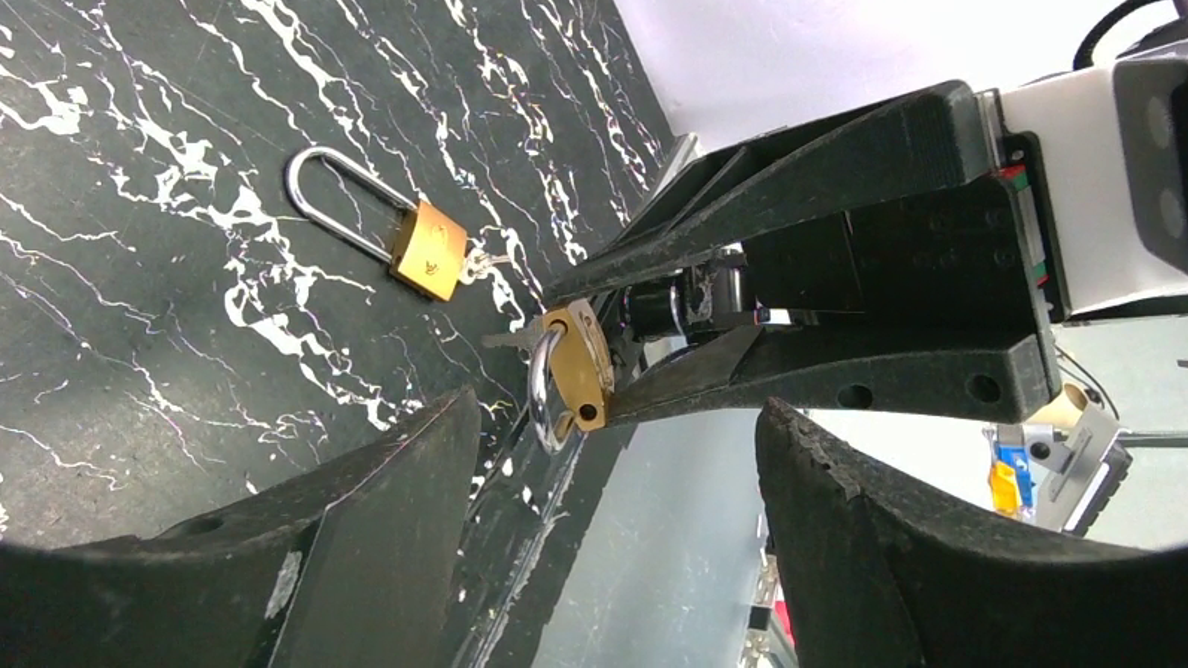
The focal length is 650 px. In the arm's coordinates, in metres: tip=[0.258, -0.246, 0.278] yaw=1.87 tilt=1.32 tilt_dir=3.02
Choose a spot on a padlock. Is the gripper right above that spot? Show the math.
Padlock: pixel (424, 258)
Going straight down, the gripper lands at: (118, 420)
Gap right in the picture ≈ 0.150 m
Gap up in the picture ≈ 0.111 m
Picture right, in the arm's axes = (cos(yaw), sin(yaw)) = (cos(1.87), sin(1.87)) = (-0.295, 0.956)
Picture up, in the arm's axes = (-sin(yaw), cos(yaw)) = (-0.956, -0.295)
Move = gap right * picture right + gap up * picture up = 0.150 * (-0.295, 0.956) + 0.111 * (-0.956, -0.295) = (-0.150, 0.111) m
Goal = tip + move = (0.258, -0.246) + (-0.150, 0.111) = (0.108, -0.135) m
Length of the move = sqrt((-0.150)^2 + 0.111^2) = 0.187 m
Lined up (within 0.02 m)? 0.187 >= 0.02, so no
